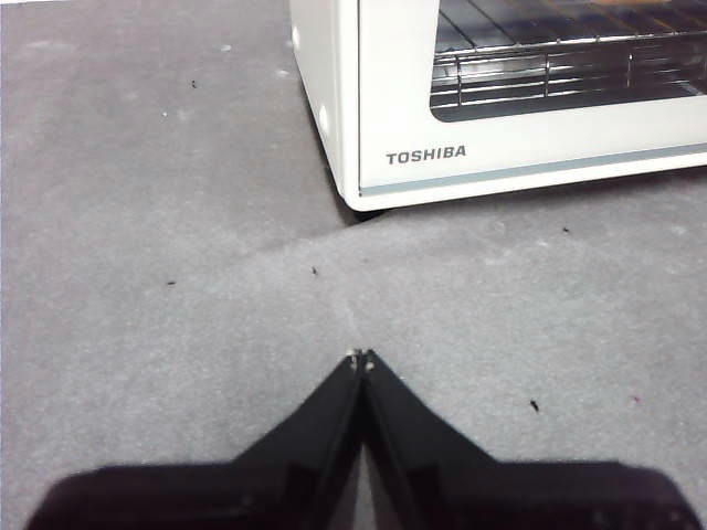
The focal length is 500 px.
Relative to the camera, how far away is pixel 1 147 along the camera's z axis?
0.355m

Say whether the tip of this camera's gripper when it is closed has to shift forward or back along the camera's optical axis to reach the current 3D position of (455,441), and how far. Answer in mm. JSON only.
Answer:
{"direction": "back", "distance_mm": 39}

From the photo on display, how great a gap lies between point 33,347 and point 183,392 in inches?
3.04

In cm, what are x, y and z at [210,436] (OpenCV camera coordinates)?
(-5.9, 6.7, 19.7)

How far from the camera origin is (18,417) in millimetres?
202

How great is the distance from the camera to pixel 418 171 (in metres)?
0.252

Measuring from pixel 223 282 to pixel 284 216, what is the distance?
60 millimetres

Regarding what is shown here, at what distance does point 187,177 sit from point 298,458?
0.282 metres

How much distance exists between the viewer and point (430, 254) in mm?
272

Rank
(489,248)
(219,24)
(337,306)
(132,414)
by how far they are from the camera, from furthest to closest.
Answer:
1. (219,24)
2. (489,248)
3. (337,306)
4. (132,414)

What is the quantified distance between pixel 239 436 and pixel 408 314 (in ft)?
0.309

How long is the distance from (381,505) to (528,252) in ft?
0.665

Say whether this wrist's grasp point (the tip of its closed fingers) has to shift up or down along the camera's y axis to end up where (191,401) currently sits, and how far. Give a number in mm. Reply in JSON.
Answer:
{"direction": "down", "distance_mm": 26}

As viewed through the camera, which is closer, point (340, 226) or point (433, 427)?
point (433, 427)

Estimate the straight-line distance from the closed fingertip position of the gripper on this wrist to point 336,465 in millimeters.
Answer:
38

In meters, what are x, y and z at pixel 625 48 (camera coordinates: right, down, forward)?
(0.126, -0.104, 0.241)

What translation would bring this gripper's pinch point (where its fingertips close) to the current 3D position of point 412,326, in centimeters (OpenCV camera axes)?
(2.3, -0.1, 11.3)

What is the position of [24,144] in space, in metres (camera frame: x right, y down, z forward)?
(-0.239, -0.087, 0.357)

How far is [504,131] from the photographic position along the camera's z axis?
24.7 cm

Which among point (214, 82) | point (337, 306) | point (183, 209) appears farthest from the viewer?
point (214, 82)

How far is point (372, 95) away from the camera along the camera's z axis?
0.718 feet

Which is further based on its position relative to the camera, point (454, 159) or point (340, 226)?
point (340, 226)

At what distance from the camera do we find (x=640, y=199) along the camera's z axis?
307mm

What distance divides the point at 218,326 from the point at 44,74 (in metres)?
0.358

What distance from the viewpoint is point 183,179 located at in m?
0.325

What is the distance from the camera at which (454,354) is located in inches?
8.83

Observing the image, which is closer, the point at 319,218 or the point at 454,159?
the point at 454,159
